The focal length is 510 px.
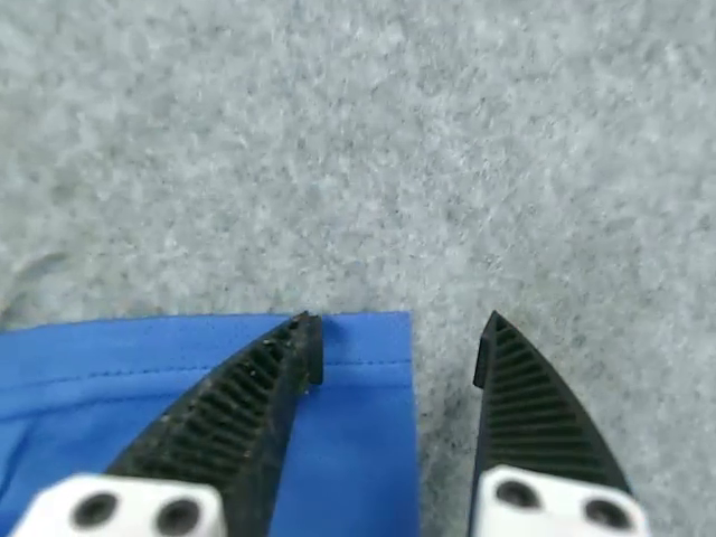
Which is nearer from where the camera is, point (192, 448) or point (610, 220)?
point (192, 448)

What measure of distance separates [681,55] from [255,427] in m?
0.161

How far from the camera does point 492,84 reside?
14.0cm

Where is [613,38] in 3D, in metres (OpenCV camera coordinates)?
(0.076, -0.065, 0.148)

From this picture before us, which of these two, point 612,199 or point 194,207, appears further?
point 612,199

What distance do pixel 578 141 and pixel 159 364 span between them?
128mm

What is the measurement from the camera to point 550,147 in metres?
0.144

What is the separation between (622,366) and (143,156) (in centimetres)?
14.5

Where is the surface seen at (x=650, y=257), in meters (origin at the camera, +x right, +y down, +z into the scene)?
(0.089, -0.001, 0.153)

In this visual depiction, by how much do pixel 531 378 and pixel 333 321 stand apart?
0.051 m

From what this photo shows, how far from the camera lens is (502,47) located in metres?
0.140

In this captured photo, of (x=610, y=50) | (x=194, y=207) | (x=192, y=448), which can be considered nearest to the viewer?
(x=192, y=448)

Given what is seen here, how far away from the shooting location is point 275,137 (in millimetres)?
128

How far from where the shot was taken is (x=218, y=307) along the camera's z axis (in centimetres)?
12.6

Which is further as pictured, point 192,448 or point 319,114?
point 319,114

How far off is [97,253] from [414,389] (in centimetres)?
8.6

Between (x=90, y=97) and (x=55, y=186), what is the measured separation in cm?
2.2

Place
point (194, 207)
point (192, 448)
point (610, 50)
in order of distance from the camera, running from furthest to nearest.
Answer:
point (610, 50) > point (194, 207) > point (192, 448)

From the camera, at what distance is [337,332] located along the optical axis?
0.432ft

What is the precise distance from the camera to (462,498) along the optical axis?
0.142 meters

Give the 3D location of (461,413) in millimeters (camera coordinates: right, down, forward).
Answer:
(30, 42, 141)

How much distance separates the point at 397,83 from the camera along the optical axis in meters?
0.134

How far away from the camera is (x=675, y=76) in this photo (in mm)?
152
